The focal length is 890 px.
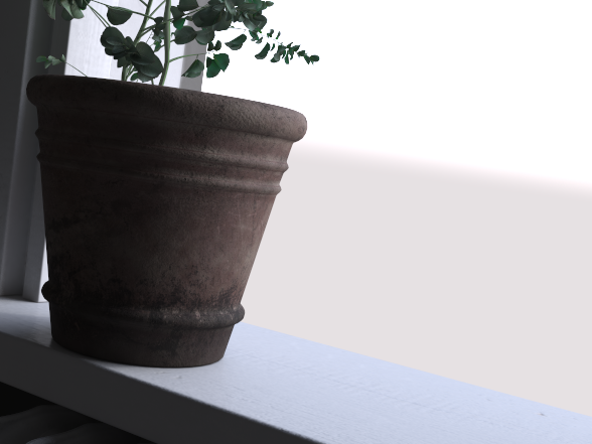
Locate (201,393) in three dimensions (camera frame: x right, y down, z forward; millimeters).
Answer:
(-109, 198, 1022)

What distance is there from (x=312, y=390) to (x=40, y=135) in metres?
0.47

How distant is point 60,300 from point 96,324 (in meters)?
0.06

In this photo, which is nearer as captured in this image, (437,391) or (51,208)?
(51,208)

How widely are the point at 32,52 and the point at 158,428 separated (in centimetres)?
68

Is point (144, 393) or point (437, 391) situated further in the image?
point (437, 391)

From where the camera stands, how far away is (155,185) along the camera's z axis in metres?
1.04

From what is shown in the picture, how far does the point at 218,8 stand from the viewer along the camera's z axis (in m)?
1.01

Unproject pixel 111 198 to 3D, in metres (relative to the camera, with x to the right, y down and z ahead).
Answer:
(-0.22, -0.03, 1.05)

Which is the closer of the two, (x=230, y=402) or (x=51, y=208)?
(x=230, y=402)

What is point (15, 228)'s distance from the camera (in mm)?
1420

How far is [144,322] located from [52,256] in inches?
6.2

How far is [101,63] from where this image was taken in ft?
4.73

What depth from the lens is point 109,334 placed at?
1.09 meters

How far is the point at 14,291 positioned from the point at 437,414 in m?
0.73

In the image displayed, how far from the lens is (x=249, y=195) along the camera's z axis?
43.6 inches

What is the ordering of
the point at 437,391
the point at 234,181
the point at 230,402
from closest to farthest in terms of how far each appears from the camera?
1. the point at 230,402
2. the point at 234,181
3. the point at 437,391

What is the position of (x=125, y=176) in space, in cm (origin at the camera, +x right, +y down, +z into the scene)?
(-20, -5, 104)

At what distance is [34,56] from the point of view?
1.40 metres

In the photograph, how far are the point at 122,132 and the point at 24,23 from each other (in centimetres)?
47

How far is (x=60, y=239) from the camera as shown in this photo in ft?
3.62

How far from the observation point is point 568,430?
3.64ft

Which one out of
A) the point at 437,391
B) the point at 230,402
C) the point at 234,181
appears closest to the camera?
the point at 230,402
